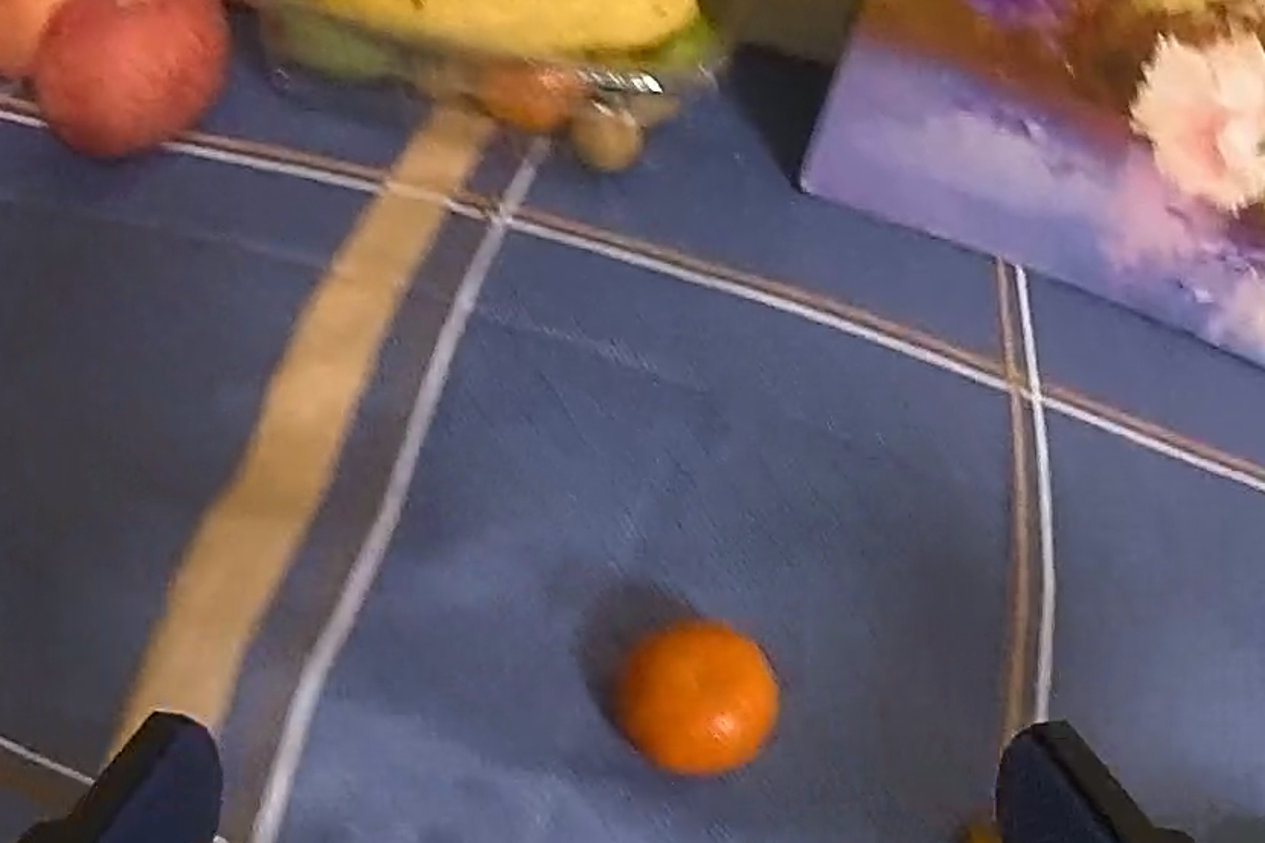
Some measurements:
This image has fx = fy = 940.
**Question:** From the camera's viewpoint, would 'go right of the red apple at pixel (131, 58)' be a good hint for finding the orange at pixel (700, 697)?
**Answer:** yes

**Question:** In an unmirrored copy of the camera image, which side of the orange at pixel (700, 697) would the red apple appear on: left or right?
**Answer:** left

